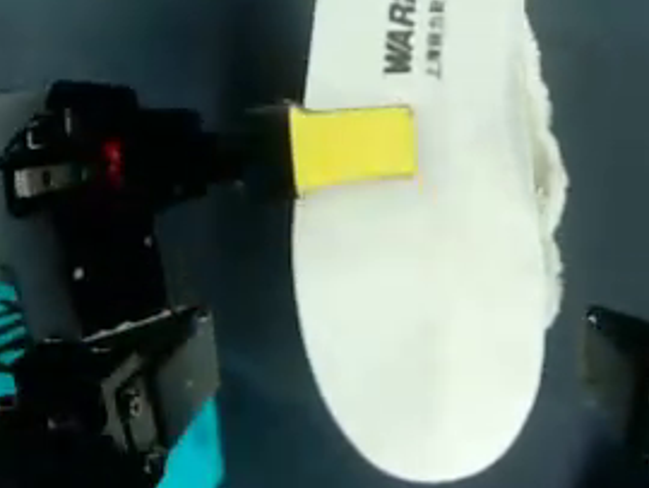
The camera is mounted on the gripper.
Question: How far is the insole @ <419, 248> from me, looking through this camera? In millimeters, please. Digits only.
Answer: 162

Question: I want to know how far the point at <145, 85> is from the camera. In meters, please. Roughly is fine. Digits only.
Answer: 0.37

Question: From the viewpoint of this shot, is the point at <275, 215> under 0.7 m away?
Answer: Yes.

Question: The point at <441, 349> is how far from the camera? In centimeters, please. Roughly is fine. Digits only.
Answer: 17

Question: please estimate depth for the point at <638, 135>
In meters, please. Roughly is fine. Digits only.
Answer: 0.27

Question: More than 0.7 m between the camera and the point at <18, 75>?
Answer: No.

